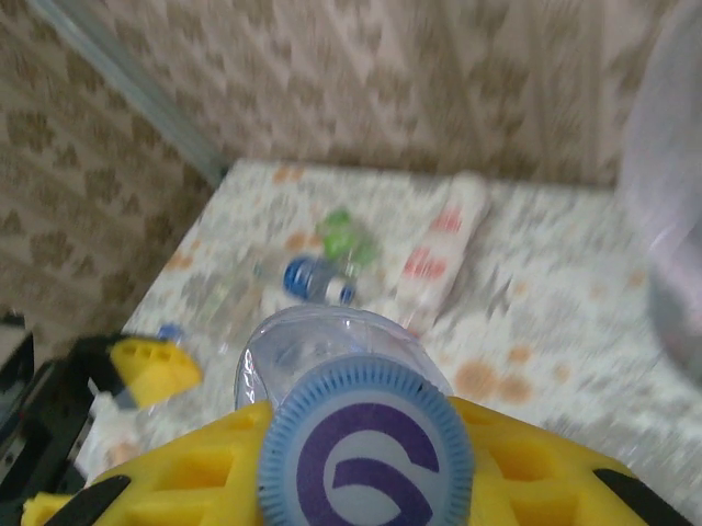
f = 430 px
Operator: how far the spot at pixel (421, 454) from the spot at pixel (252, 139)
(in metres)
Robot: 0.820 metres
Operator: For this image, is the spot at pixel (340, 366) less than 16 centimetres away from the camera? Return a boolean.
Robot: True
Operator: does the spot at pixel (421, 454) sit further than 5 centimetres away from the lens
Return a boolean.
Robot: True
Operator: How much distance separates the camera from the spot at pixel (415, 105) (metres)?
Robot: 0.562 metres
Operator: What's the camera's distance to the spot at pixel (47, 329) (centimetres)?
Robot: 74.0 centimetres
